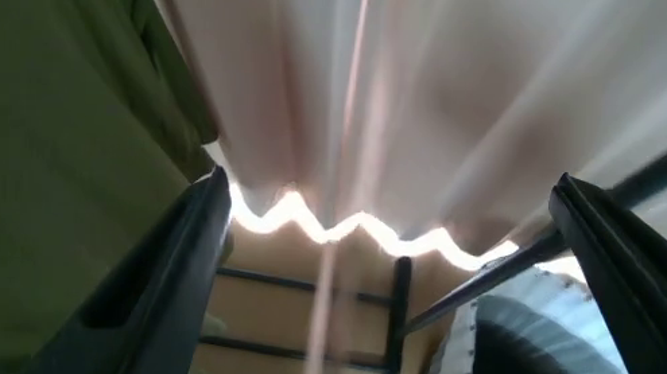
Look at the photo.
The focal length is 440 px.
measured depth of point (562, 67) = 53 cm
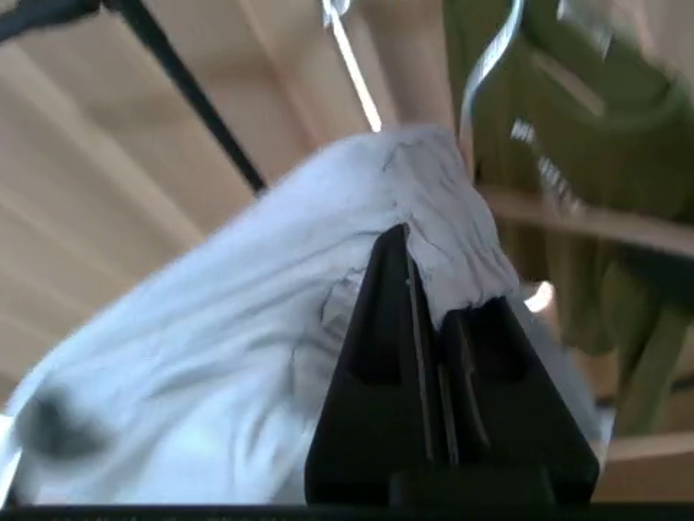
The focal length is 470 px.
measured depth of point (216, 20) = 63 cm
